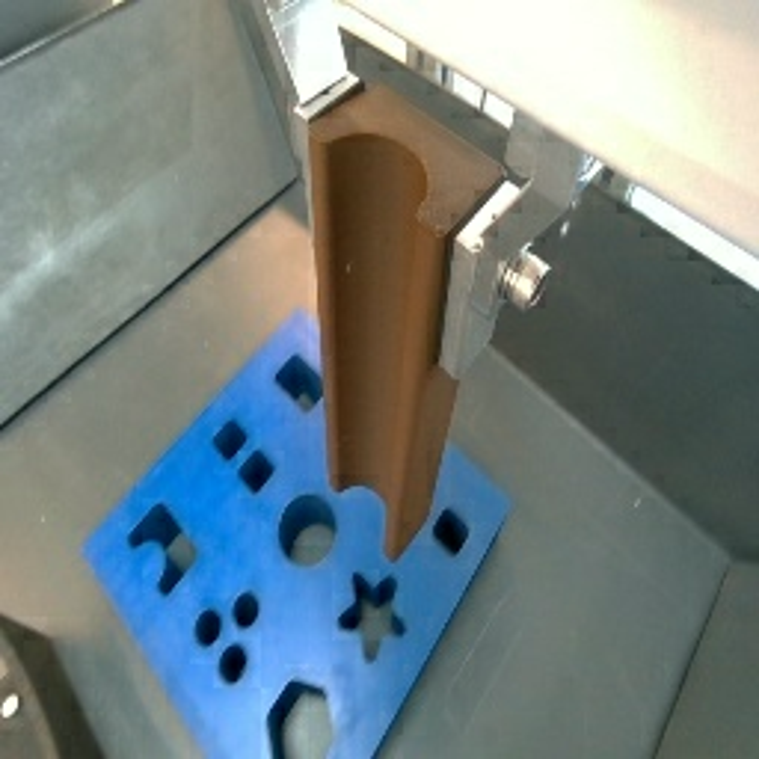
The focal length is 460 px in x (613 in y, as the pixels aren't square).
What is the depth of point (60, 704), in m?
0.316
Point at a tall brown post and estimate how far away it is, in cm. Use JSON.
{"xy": [392, 188], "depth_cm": 12.7}
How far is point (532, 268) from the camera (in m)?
0.106
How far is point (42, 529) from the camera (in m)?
0.398
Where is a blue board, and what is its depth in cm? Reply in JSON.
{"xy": [209, 561], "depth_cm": 33.3}
